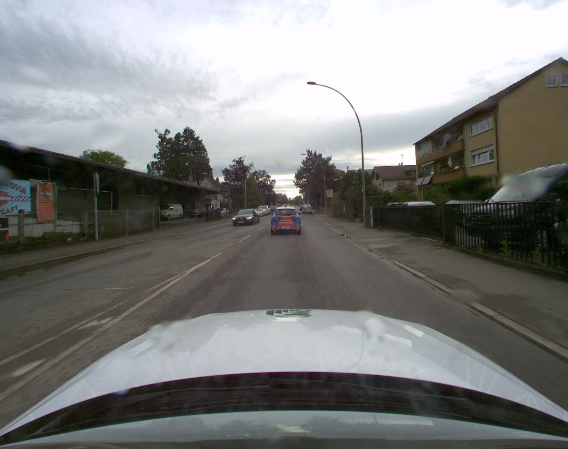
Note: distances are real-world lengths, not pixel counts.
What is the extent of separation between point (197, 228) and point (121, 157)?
167 ft

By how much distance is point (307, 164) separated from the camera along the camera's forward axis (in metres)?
54.6

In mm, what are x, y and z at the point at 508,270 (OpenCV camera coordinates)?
(4615, 913, 5679)

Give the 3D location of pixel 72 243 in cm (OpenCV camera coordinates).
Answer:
(-946, 81, 1234)

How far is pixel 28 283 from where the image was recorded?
6187 mm

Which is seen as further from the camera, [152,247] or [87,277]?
[152,247]

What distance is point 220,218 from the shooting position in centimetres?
3574

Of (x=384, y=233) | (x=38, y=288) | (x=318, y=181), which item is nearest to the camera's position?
(x=38, y=288)

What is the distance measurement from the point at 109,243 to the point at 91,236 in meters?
1.75

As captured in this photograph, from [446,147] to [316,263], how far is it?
28.4 meters

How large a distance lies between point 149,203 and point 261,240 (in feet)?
67.3

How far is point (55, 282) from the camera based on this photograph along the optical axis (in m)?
6.24

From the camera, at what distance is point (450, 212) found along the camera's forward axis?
8.32m

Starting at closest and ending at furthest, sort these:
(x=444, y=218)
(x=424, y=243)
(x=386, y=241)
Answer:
1. (x=444, y=218)
2. (x=424, y=243)
3. (x=386, y=241)

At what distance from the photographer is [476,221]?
714 centimetres

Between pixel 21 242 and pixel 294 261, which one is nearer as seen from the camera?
pixel 294 261

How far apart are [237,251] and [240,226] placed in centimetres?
1342

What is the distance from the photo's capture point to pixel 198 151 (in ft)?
225

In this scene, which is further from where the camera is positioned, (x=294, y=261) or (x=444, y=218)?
(x=444, y=218)

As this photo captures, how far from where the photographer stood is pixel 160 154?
6406cm

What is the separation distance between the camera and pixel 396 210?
13.6 m

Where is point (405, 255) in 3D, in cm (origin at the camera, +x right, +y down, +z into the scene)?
(349, 87, 793)

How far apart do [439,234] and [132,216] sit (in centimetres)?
1641
